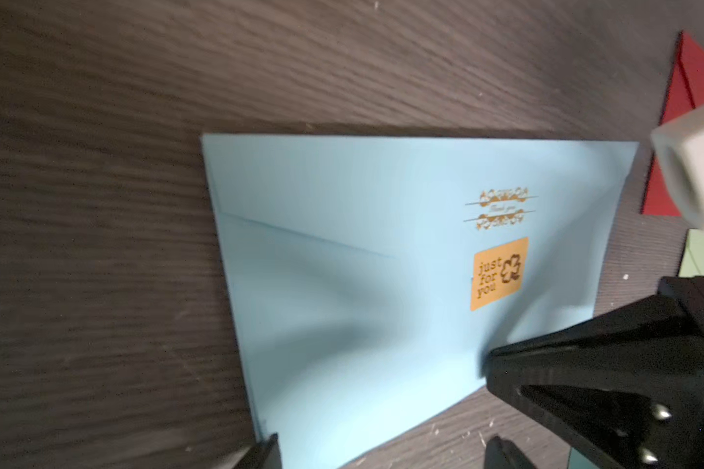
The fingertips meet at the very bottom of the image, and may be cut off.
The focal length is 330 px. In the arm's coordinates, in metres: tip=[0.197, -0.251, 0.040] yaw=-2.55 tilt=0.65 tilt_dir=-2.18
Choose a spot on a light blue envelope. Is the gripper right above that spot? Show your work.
Light blue envelope: at (357, 224)
Going straight down, the gripper lands at: (335, 417)
Gap right in the picture ~ 0.010 m
Gap up in the picture ~ 0.062 m
Picture right, in the arm's axes = (cos(yaw), sin(yaw)) = (cos(-2.55), sin(-2.55)) = (-0.830, -0.558)
Picture up, in the arm's axes = (-sin(yaw), cos(yaw)) = (0.558, -0.830)
Move = gap right * picture right + gap up * picture up = 0.010 * (-0.830, -0.558) + 0.062 * (0.558, -0.830) = (0.026, -0.057) m
Goal = tip + move = (0.197, -0.251) + (0.026, -0.057) = (0.223, -0.308) m
Distance to move = sqrt(0.026**2 + (-0.057)**2) = 0.063 m
Lined up (within 0.02 m)? 0.063 >= 0.02, so no
